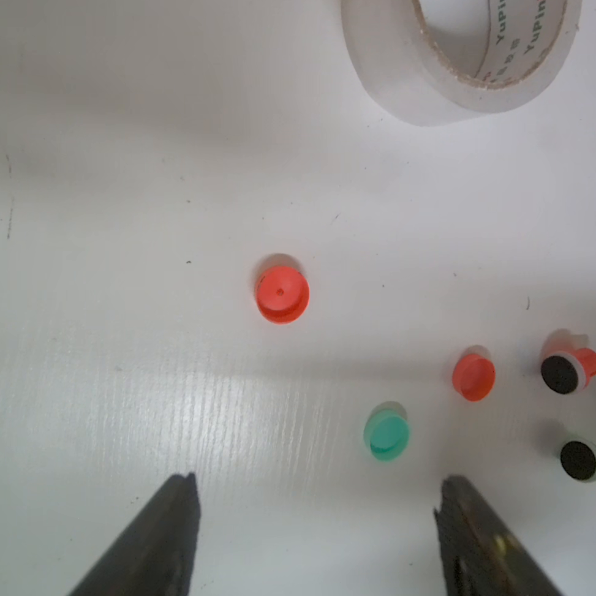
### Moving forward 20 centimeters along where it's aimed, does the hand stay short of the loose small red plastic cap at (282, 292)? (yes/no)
No.

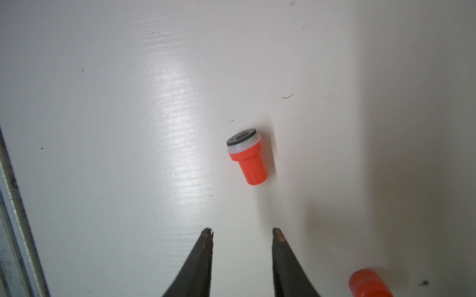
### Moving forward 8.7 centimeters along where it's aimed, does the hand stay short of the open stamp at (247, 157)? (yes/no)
No.

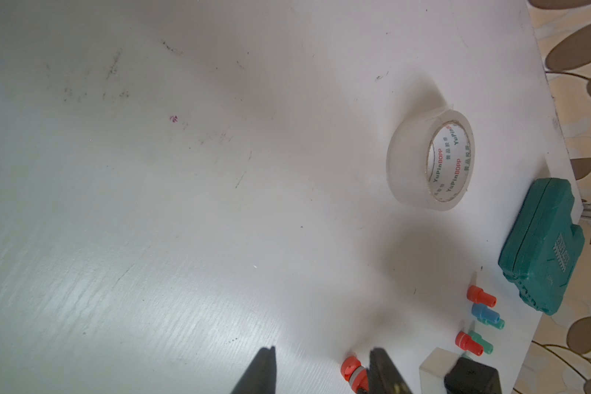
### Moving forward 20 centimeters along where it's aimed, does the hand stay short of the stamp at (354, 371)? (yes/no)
No.

